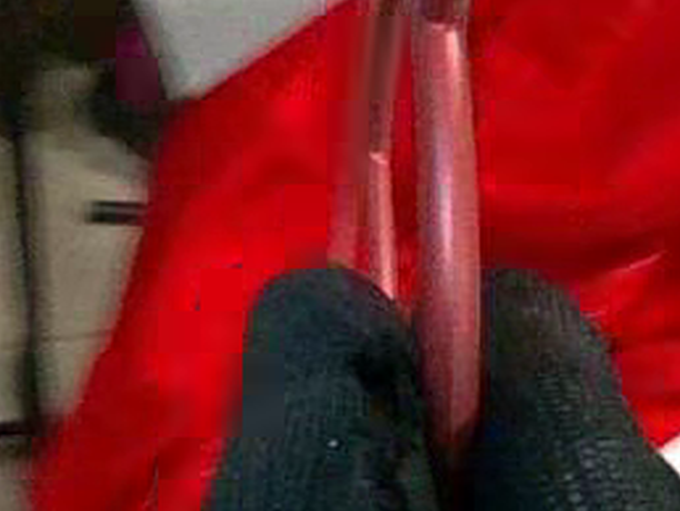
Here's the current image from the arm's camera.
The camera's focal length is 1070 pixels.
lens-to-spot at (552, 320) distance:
0.081 m
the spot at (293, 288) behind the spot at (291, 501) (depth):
0.024 m
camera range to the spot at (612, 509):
0.064 m
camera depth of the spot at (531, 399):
0.073 m
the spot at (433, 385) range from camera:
0.075 m
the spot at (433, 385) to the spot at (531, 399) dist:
0.007 m
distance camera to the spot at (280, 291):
0.088 m
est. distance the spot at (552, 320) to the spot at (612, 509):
0.020 m
